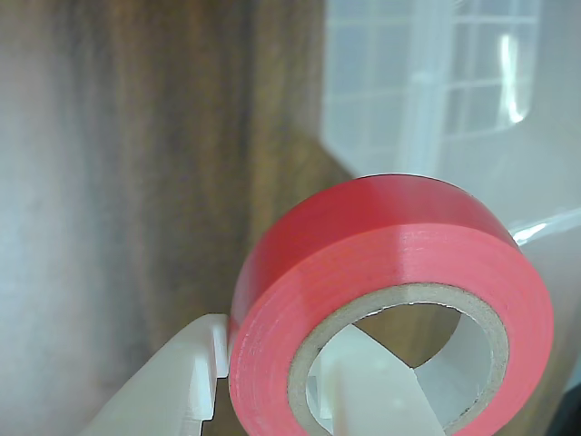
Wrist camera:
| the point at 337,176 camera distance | 202 mm |
